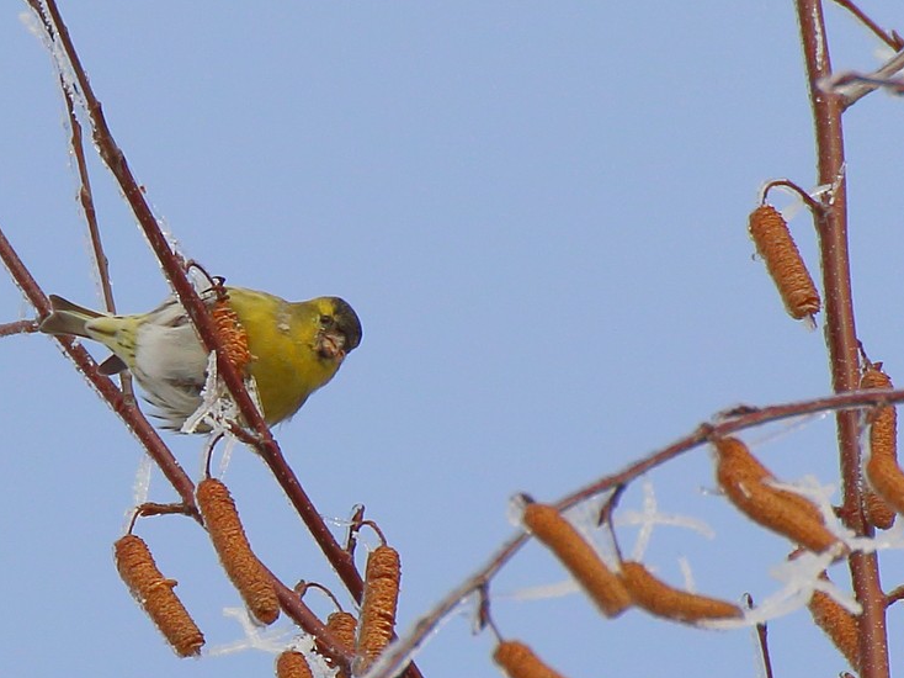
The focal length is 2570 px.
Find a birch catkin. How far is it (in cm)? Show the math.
Pixel: (879, 445)
Endpoints: (877, 364), (881, 528)
Apparent size = sqrt((881 - 877)**2 + (528 - 364)**2) = 164 px
Actual size ~ 5.5 cm
Depth = focal length * actual size / apparent size = 2570 * 5.5 / 164 = 86.2 cm
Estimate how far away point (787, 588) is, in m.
0.75
